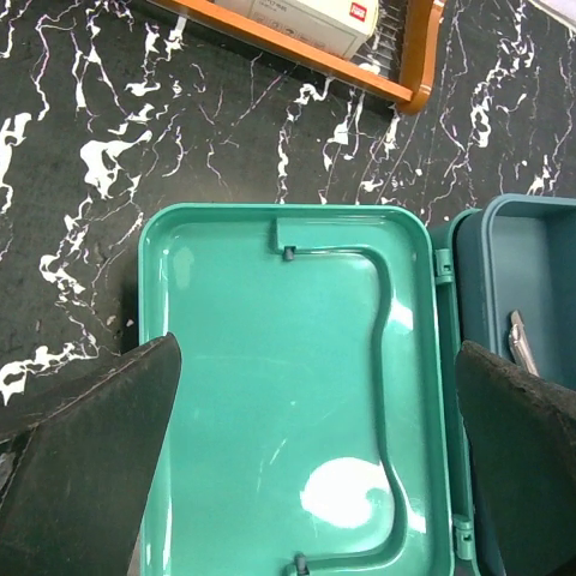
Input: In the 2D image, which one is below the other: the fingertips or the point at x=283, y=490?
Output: The point at x=283, y=490
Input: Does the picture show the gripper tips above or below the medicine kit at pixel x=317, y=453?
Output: Above
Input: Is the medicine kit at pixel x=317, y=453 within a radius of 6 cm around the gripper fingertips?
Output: No
